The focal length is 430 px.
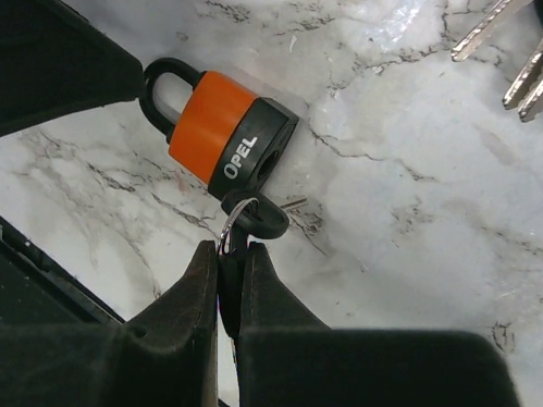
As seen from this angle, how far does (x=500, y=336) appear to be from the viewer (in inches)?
7.04

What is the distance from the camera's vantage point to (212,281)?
0.10m

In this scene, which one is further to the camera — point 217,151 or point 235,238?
point 217,151

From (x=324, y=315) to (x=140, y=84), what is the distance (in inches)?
5.07

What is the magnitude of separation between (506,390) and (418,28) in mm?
155

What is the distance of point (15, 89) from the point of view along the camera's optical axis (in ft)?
0.39

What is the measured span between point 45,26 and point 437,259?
0.537ft

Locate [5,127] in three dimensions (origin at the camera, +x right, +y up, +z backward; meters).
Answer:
(-0.077, 0.022, -0.119)

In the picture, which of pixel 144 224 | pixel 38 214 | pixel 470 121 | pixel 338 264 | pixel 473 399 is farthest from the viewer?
pixel 38 214

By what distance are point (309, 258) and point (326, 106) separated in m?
0.07

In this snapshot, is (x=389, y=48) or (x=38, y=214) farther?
(x=38, y=214)

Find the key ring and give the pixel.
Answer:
(225,226)

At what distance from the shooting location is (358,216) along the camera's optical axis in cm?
18.4

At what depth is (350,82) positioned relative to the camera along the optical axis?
6.78 inches

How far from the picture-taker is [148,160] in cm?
20.9

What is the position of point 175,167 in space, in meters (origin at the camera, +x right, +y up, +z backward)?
(-0.046, 0.018, -0.205)

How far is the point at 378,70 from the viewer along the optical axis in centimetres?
16.8

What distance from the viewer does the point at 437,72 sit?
0.532 feet
